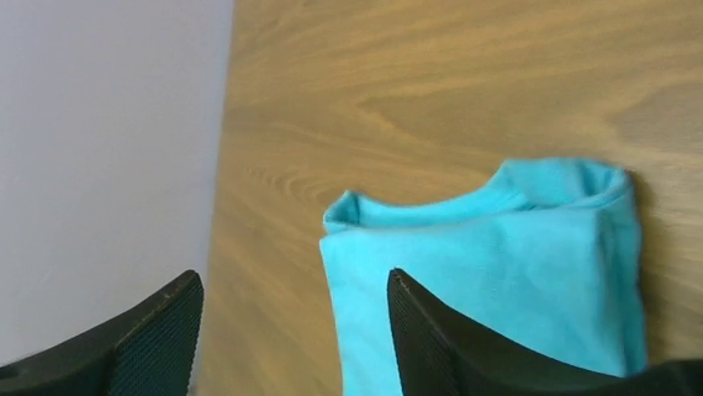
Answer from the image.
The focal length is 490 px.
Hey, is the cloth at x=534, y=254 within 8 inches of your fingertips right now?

Yep

